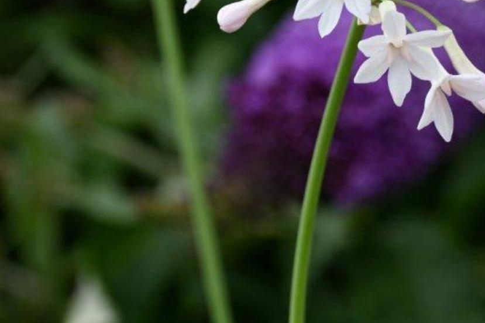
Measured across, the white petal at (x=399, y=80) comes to 0.5 cm.
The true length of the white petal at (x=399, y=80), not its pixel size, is 1.1 cm.
